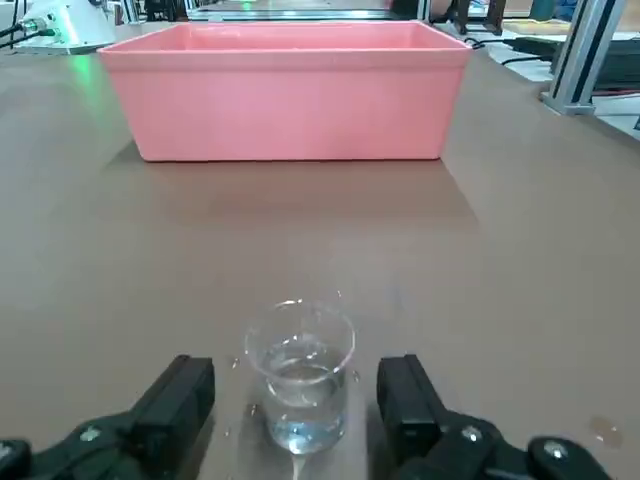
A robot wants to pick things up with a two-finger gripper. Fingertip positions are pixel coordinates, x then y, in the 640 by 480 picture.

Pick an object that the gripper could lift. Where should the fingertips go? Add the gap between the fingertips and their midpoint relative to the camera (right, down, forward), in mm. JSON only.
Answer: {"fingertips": [[232, 454], [374, 370]], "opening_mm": 65, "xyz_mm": [-5, 64, 150]}

